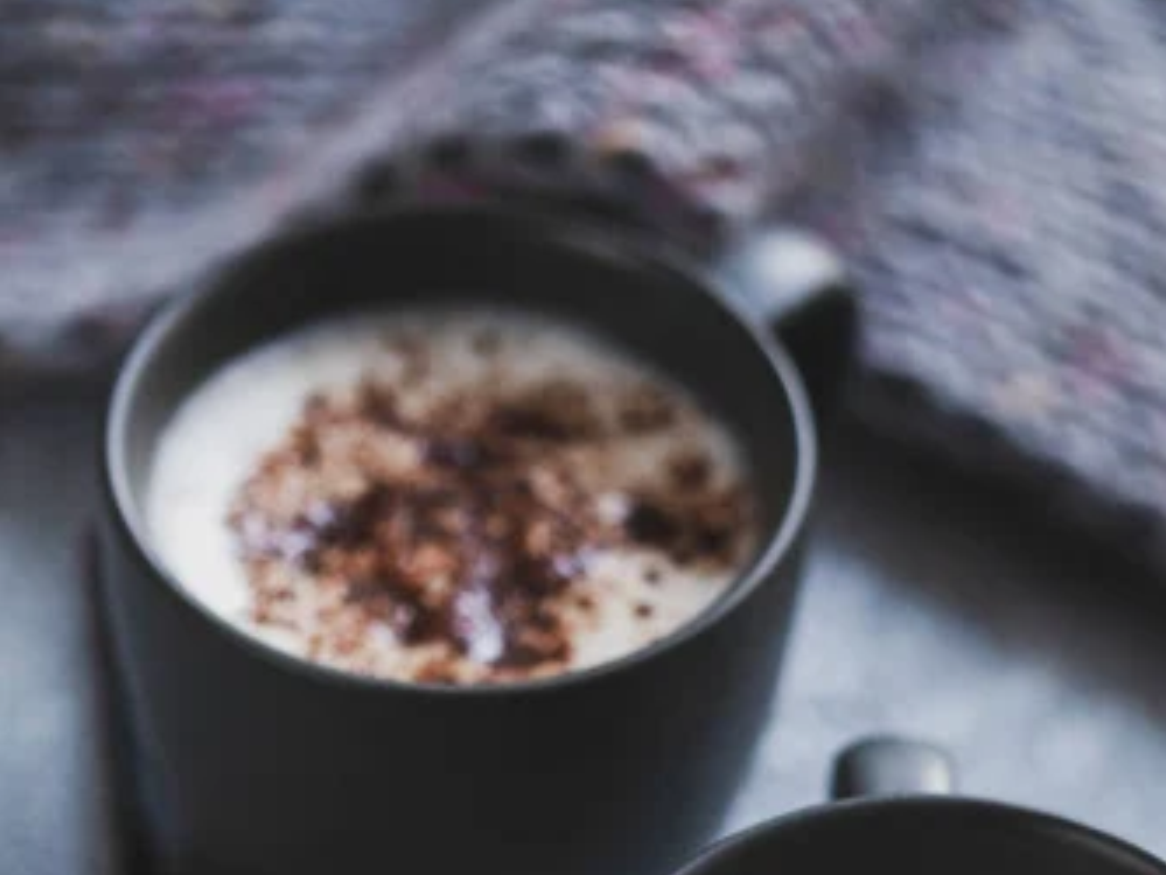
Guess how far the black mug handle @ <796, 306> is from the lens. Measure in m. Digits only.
0.568
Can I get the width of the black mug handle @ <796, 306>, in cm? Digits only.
1.4
